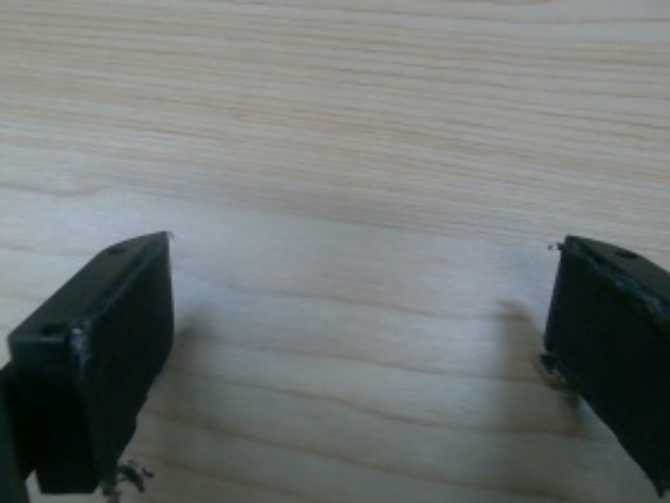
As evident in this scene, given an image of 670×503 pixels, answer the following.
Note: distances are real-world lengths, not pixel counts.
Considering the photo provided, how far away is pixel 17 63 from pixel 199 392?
0.349 ft

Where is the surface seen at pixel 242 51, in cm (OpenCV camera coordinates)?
(-2.6, -5.5, 14.1)

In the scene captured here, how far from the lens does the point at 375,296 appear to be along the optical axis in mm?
108

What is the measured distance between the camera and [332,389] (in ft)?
0.325

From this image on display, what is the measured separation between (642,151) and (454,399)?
0.081 m

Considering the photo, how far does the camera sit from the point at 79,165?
0.396ft

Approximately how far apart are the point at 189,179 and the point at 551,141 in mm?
89

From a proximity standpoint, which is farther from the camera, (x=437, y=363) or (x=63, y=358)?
(x=437, y=363)

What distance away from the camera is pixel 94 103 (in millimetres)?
130

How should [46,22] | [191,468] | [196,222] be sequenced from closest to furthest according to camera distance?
[191,468] < [196,222] < [46,22]

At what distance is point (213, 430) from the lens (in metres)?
0.094

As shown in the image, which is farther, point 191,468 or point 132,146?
point 132,146

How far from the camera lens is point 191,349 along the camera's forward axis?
0.332 feet

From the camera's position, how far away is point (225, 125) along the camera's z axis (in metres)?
0.128

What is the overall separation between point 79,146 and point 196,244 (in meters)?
0.042

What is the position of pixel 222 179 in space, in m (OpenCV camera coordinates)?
(-0.026, -0.017, 0.120)

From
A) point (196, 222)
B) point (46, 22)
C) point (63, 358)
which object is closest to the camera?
point (63, 358)

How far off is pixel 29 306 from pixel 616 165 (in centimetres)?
13.7

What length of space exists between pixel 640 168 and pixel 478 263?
50mm

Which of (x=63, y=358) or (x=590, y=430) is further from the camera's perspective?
(x=590, y=430)

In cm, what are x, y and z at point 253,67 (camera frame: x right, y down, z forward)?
(-2.2, -5.0, 13.8)

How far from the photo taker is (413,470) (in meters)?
0.093

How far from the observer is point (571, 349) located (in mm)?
85
